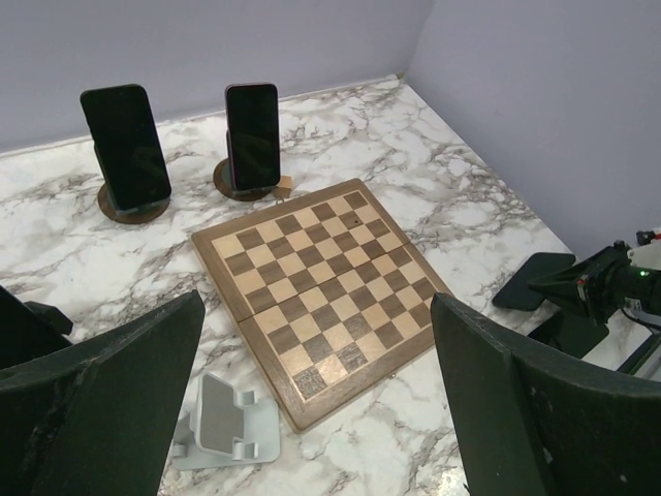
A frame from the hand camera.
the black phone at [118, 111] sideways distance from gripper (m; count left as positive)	0.241
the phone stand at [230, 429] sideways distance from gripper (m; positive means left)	0.090
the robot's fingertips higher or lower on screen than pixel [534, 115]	lower
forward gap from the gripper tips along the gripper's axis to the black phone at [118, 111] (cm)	34.1
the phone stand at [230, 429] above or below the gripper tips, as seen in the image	below
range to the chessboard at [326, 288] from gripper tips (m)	0.392
